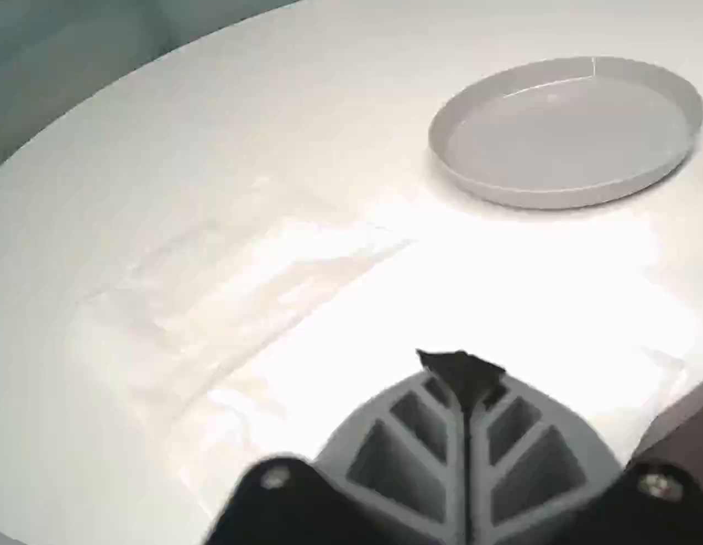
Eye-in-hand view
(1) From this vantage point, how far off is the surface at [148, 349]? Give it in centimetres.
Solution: 31.8
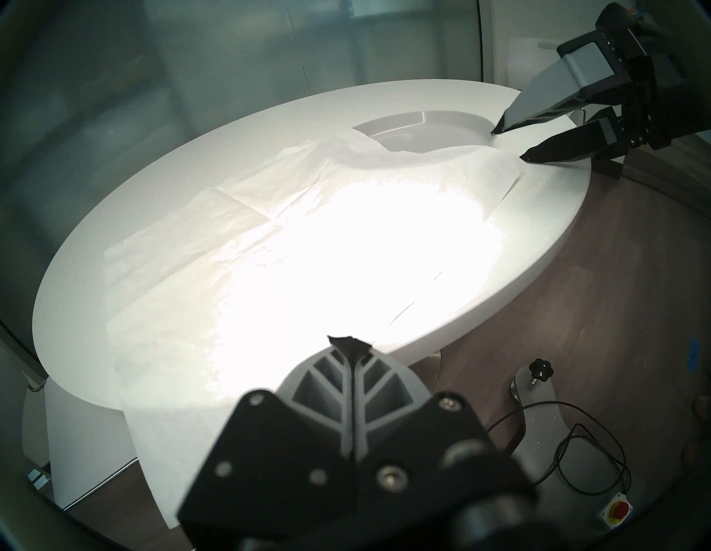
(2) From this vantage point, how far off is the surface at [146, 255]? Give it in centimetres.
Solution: 25.6
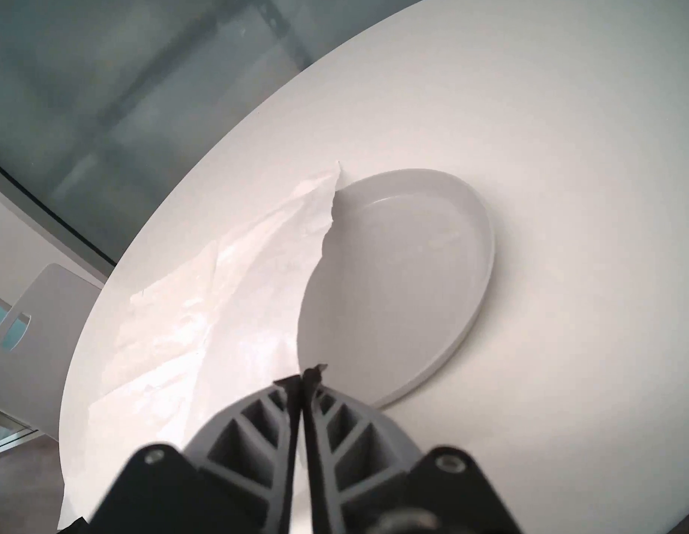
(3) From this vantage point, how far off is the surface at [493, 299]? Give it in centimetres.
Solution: 18.1
